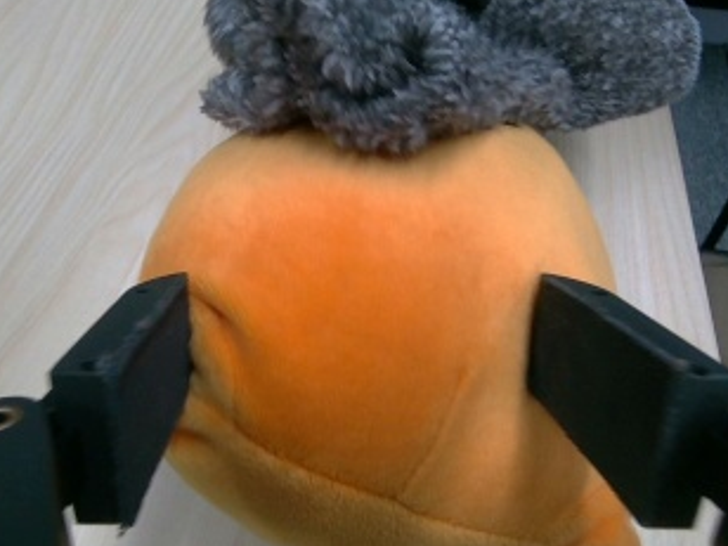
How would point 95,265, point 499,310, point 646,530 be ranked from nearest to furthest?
point 499,310, point 646,530, point 95,265

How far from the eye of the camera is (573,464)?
0.10 meters

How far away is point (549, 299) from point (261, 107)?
0.220ft

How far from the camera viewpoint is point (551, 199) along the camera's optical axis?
107 mm

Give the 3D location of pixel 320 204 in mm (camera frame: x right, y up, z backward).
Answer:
(-8, 12, -93)

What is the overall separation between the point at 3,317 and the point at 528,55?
220 millimetres

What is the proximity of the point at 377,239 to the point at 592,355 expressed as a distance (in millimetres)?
39

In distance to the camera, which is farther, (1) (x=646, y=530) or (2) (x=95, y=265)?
(2) (x=95, y=265)

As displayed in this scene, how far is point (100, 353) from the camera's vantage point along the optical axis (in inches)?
2.57

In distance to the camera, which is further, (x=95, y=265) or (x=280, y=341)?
(x=95, y=265)

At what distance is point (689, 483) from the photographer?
0.234 ft

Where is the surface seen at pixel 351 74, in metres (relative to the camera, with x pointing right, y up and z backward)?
(-0.003, 0.040, -0.103)

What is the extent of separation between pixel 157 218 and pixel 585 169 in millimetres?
198

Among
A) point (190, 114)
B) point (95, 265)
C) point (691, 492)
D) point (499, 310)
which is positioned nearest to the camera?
point (691, 492)

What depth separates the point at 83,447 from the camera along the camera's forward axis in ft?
0.21

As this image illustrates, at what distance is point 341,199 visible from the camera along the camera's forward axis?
0.09 meters

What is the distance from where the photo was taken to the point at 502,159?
0.338 feet

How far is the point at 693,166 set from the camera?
112.4cm

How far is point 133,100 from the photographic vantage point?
278 mm

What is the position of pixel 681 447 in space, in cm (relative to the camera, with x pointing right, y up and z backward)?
(4.1, -2.3, -7.0)

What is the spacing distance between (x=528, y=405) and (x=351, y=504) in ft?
0.12

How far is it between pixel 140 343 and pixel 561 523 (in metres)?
0.08

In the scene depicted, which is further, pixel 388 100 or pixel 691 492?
pixel 388 100
